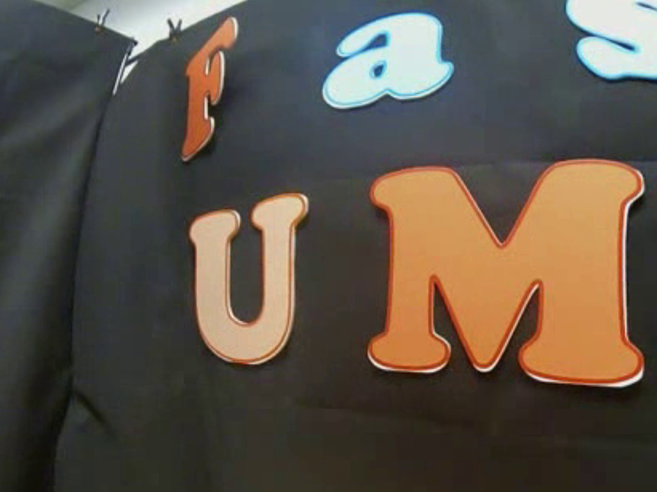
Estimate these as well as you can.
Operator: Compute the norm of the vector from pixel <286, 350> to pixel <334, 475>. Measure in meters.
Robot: 0.221 meters
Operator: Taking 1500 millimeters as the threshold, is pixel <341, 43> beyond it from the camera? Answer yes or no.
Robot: No
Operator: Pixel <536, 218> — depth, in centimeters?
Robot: 58.0 centimeters
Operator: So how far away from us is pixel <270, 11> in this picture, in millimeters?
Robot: 925 millimeters
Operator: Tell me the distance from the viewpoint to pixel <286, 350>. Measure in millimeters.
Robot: 744 millimeters
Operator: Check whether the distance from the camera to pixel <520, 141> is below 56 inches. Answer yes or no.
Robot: Yes
